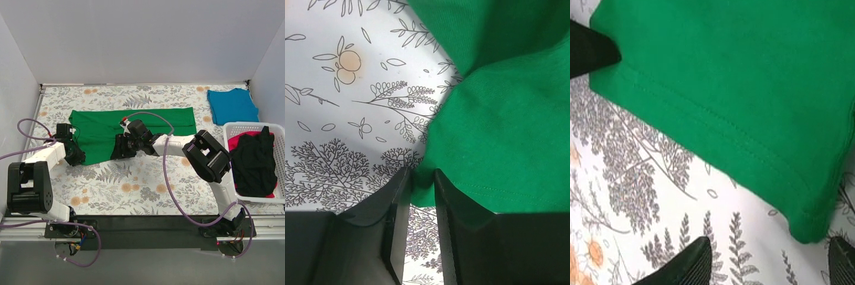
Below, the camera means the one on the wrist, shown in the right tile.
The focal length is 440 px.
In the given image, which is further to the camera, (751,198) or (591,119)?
(591,119)

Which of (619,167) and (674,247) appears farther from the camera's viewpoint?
(619,167)

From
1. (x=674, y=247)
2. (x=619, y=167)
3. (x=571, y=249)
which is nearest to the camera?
(x=674, y=247)

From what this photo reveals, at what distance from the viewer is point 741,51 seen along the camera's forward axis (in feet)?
0.544

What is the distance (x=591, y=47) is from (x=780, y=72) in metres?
0.112

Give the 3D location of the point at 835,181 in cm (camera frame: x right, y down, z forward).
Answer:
(3.9, 1.2, 13.4)

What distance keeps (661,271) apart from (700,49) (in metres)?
0.103

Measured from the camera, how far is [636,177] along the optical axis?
0.244 m

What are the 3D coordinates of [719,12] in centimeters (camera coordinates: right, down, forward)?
(0.3, -4.9, 17.1)

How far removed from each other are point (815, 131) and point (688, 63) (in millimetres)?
75

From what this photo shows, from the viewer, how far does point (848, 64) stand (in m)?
0.124

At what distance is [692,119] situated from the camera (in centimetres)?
19.5

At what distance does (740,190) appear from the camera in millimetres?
180

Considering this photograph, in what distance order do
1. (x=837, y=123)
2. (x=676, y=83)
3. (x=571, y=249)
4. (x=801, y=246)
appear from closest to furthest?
1. (x=837, y=123)
2. (x=801, y=246)
3. (x=676, y=83)
4. (x=571, y=249)

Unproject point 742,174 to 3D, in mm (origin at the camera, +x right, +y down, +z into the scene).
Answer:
(12, 13, 173)

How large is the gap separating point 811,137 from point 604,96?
14.2 cm

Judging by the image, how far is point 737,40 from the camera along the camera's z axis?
0.166m

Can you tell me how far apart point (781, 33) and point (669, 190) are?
0.345 feet

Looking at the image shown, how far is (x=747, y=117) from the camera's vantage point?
6.64 inches

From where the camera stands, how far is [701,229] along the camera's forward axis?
204 mm

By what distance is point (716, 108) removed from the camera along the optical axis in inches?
7.21

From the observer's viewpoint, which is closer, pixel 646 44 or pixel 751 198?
pixel 751 198

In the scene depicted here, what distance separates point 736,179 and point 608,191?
0.393 ft
